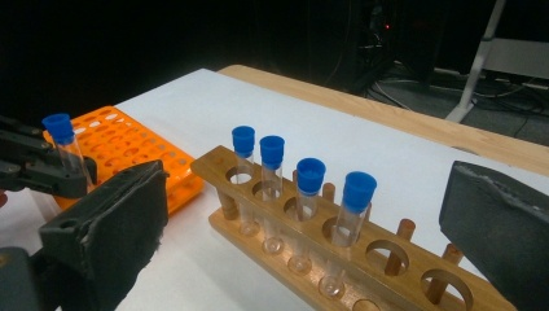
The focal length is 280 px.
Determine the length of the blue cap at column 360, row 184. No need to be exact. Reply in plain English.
My estimate is 2 cm.
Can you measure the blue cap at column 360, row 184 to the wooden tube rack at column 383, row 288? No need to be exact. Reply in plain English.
Roughly 5 cm in a straight line.
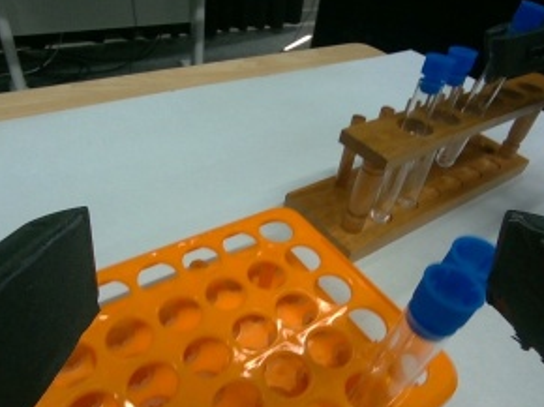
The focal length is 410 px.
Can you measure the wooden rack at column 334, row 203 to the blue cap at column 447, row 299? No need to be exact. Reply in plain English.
Roughly 19 cm in a straight line.
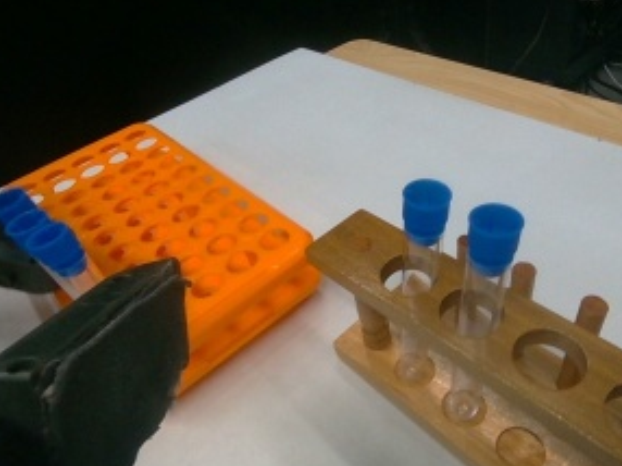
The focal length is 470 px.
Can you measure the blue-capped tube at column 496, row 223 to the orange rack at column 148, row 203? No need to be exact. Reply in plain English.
Roughly 25 cm in a straight line.
